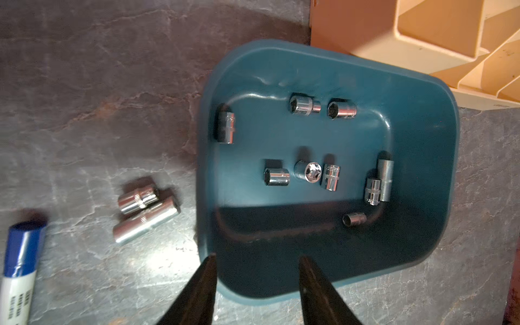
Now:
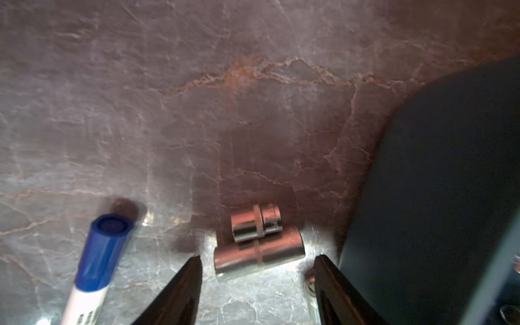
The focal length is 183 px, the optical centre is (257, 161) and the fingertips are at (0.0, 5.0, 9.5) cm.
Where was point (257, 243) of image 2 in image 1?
[143, 213]
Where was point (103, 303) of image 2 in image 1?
[32, 288]
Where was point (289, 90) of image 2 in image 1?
[144, 111]
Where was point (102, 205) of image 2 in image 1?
[19, 216]
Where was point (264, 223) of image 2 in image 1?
[143, 199]
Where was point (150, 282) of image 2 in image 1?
[72, 266]
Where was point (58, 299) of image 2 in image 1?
out of view
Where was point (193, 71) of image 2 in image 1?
[71, 113]
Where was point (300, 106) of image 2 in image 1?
[154, 119]
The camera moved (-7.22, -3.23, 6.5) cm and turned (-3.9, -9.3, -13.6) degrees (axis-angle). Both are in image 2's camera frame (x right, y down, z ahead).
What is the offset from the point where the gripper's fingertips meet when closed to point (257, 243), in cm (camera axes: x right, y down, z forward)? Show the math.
Same point in image 1: (143, 213)
Lens distortion: small
Corrected for the turn = (143, 213) rotated by (3.9, 9.3, 13.6) degrees = (175, 174)
Disparity in x = 175 - 257 = -82 px
Pixels from centre = 175 - 257 = -82 px
Depth = (focal length * move right - pixels from centre * move ahead) / disparity = (183 * (-7.22) - (-82) * 6.5) / (-82) = (-1321.26 - (-533)) / (-82) = -788.26 / (-82) = 9.6 cm
Right of the camera: about 0.0 cm
Down from the camera: about 4.0 cm
Offset = (right, down, depth) - fingertips = (0.0, 4.0, 9.6) - (0.0, 5.0, 9.5) = (0.0, -1.0, 0.1) cm
If I closed now, would that point be between the fingertips? maybe
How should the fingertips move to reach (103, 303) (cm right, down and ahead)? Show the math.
Same point in image 1: (32, 288)
Lens distortion: small
Corrected for the turn = (32, 288) rotated by (3.9, 9.3, 13.6) degrees = (83, 210)
Disparity in y = 210 - 303 = -93 px
Pixels from centre = 210 - 161 = 49 px
Depth = (focal length * move down - pixels from centre * move ahead) / disparity = (183 * (-3.23) - 49 * 6.5) / (-93) = (-591.09 - 318.5) / (-93) = -909.59 / (-93) = 9.8 cm
Right of the camera: about -8.3 cm
Down from the camera: about 7.1 cm
Offset = (right, down, depth) - fingertips = (-8.3, 7.1, 9.8) - (0.0, 5.0, 9.5) = (-8.3, 2.1, 0.3) cm
If I closed now, would that point be between the fingertips? no
